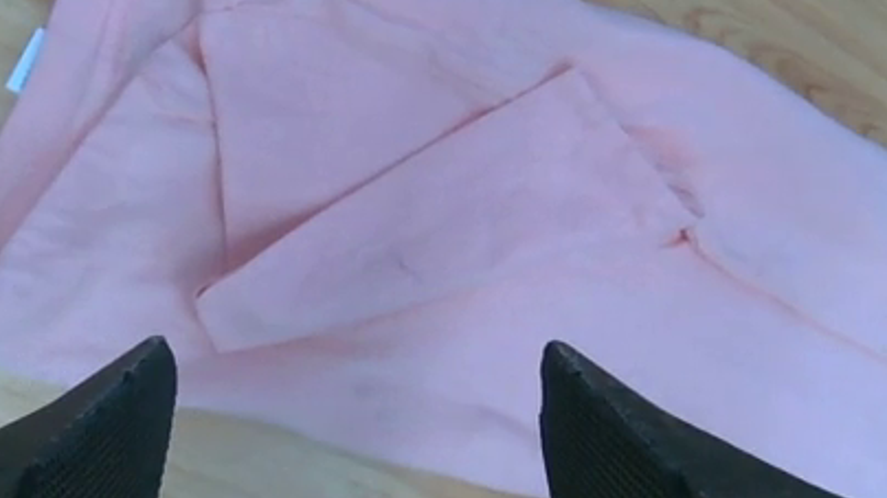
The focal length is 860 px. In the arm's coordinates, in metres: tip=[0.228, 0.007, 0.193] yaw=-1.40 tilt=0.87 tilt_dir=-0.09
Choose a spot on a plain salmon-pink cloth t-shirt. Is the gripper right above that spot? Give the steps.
Plain salmon-pink cloth t-shirt: at (326, 145)
Spot straight below the gripper: (218, 283)
Gap right in the image ~ 0.042 m
Gap up in the image ~ 0.053 m
Image right, in the arm's axes = (cos(yaw), sin(yaw)) = (cos(-1.40), sin(-1.40)) = (0.170, -0.985)
Image up, in the arm's axes = (-sin(yaw), cos(yaw)) = (0.985, 0.170)
Move = gap right * image right + gap up * image up = 0.042 * (0.170, -0.985) + 0.053 * (0.985, 0.170) = (0.059, -0.032) m
Target = tip + move = (0.228, 0.007) + (0.059, -0.032) = (0.287, -0.025) m
Length of the move = sqrt(0.059**2 + (-0.032)**2) = 0.067 m
Lined up (within 0.02 m)? 0.067 >= 0.02, so no
